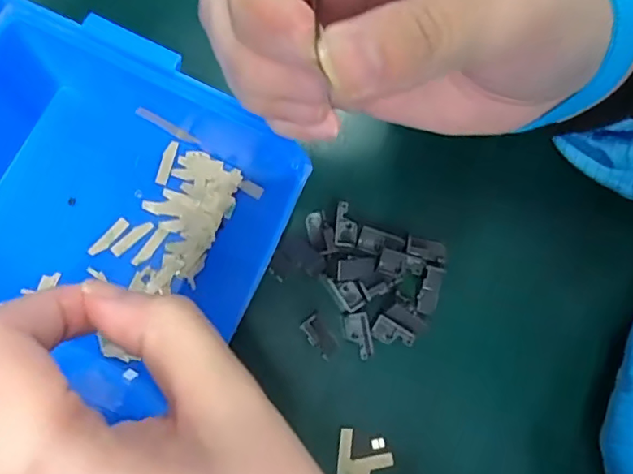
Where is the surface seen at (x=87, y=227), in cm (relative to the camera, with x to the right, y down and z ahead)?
(-10.7, -0.5, 24.0)

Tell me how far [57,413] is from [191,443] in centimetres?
3.0

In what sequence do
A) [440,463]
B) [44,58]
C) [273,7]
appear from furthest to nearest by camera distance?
[440,463] > [44,58] > [273,7]

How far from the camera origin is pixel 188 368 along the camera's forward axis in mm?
131

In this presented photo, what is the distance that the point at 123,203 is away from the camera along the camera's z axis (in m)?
0.243

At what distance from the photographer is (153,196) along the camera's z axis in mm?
244

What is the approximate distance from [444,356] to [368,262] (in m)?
0.064

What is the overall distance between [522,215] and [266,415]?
0.189 meters

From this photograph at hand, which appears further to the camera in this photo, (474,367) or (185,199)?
(474,367)

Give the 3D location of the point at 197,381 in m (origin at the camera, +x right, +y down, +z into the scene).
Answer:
(-0.029, 0.035, 0.130)

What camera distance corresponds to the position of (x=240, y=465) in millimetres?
120

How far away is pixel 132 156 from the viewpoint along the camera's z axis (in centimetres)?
24.5

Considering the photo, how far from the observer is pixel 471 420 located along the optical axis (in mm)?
264

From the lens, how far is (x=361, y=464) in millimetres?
240

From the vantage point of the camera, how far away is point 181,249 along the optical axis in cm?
24.0

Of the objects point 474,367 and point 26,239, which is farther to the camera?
point 474,367

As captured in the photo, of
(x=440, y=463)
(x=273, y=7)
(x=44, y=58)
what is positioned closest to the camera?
(x=273, y=7)

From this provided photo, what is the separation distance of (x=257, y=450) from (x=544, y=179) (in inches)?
8.08

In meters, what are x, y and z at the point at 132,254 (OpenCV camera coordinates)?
(-0.085, 0.008, 0.238)

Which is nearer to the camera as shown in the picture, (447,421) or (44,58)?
(44,58)

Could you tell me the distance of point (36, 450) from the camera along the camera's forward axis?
98mm

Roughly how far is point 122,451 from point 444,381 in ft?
0.629

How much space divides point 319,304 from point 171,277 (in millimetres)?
70
